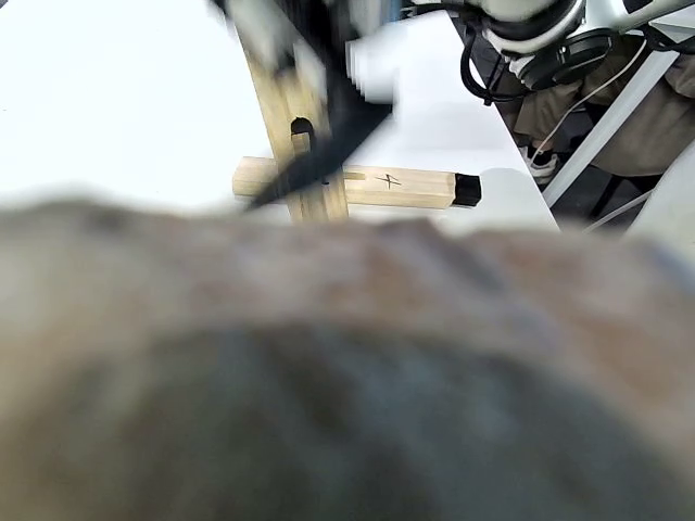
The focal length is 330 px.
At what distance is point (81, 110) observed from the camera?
32.1 cm

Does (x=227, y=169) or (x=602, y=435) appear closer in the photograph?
(x=602, y=435)

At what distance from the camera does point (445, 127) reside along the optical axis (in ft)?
1.283

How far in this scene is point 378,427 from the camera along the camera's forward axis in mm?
96

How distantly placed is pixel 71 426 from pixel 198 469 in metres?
0.029

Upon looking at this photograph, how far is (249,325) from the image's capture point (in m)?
0.117

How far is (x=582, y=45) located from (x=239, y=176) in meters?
0.285

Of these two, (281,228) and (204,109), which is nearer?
(281,228)

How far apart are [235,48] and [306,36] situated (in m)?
0.396

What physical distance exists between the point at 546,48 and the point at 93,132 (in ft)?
1.287

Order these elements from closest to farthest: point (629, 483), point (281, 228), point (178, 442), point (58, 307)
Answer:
point (178, 442)
point (629, 483)
point (58, 307)
point (281, 228)

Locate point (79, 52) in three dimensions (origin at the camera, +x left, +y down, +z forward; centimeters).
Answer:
(30.0, -26.1, 36.4)

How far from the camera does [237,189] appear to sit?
0.957ft

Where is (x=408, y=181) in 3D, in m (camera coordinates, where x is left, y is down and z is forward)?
(-0.056, -0.094, 0.302)

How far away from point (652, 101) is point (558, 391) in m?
1.091

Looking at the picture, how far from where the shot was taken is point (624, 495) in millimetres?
83

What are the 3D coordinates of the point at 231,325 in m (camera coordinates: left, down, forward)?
(0.041, 0.014, 0.116)

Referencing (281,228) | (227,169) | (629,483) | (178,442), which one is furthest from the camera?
(227,169)

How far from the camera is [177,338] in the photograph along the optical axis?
0.349ft

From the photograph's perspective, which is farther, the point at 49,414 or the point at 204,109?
the point at 204,109

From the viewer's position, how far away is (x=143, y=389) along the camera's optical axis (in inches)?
2.92

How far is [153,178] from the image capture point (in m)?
0.292

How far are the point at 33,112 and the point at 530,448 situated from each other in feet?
1.535
